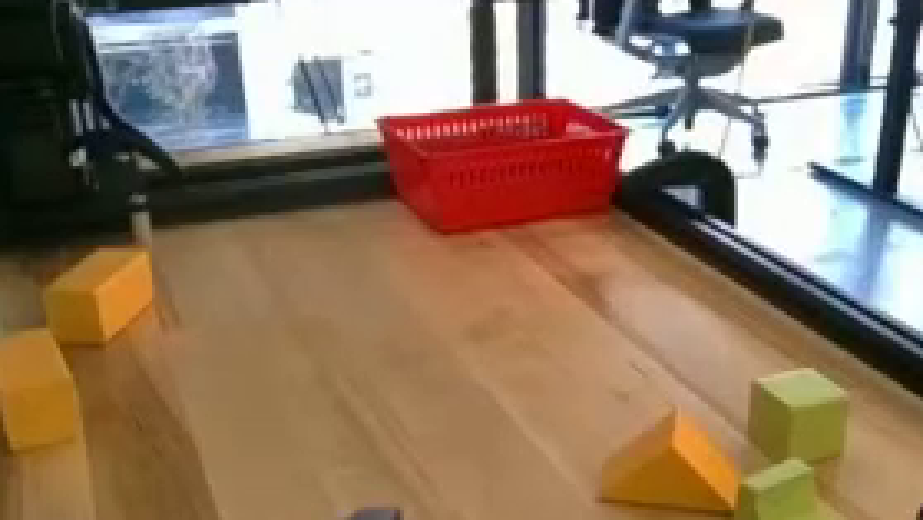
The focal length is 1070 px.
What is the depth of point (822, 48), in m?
4.628
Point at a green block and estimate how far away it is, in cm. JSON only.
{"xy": [795, 399], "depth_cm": 44.8}
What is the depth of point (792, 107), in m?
4.596
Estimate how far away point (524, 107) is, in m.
0.802
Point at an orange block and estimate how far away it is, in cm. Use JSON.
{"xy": [669, 468], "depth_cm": 42.3}
